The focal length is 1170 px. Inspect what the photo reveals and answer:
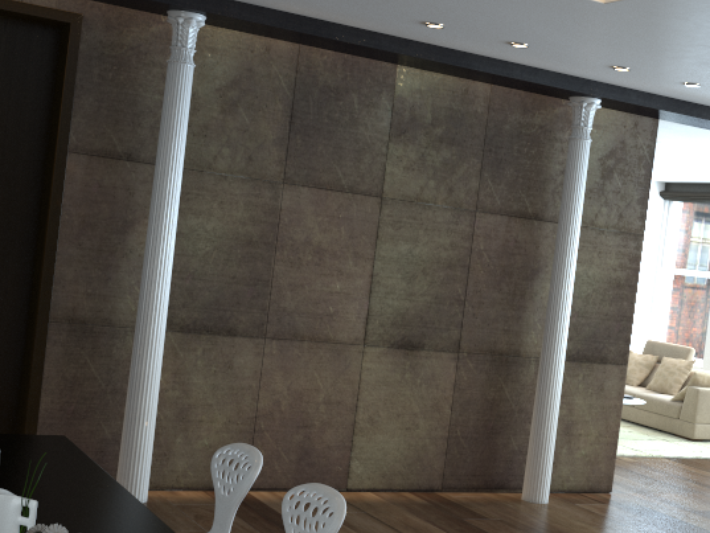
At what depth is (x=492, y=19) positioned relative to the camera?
6.46m

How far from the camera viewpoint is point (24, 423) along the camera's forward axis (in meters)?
6.99

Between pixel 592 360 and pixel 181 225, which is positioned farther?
pixel 592 360

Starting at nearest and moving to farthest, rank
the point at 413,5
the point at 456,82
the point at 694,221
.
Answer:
the point at 413,5 < the point at 456,82 < the point at 694,221

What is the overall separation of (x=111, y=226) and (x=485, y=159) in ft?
8.80

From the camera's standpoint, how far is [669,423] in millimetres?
12610

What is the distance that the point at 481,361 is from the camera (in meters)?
8.34

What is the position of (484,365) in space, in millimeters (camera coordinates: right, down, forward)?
(928, 710, 8349)

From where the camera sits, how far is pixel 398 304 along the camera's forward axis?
8006 mm

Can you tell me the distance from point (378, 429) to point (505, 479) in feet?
3.76

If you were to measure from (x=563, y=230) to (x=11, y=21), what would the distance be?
3.89m

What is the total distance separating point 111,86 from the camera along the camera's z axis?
705cm

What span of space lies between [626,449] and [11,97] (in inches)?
269

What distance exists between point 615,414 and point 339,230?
276 centimetres

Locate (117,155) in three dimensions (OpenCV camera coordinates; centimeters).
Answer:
(-142, -66, 709)

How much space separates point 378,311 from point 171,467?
172cm

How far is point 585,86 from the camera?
8.04 metres

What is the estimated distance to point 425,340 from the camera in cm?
812

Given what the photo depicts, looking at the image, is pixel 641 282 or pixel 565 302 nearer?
pixel 565 302

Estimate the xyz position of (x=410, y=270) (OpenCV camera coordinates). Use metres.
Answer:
(0.38, 0.03, 8.03)

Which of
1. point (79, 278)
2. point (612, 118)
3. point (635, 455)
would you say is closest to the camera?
point (79, 278)

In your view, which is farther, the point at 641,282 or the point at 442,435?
the point at 641,282

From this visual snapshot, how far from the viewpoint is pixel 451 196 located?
8130mm
